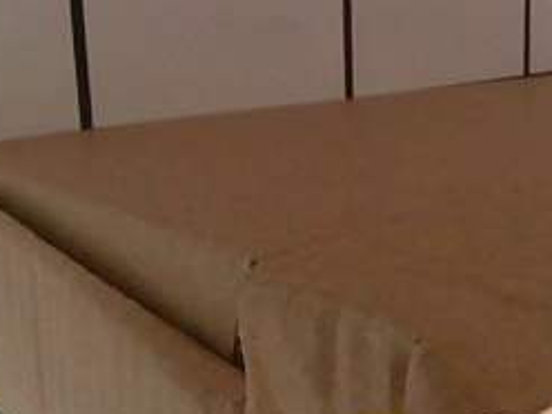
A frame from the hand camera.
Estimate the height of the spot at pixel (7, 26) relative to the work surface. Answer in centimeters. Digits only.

0.0

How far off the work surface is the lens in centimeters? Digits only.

25.4

